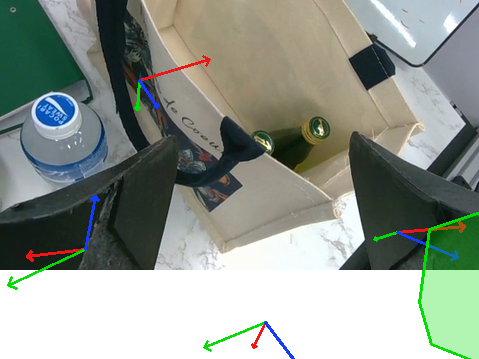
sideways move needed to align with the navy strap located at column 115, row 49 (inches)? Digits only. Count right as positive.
-5.4
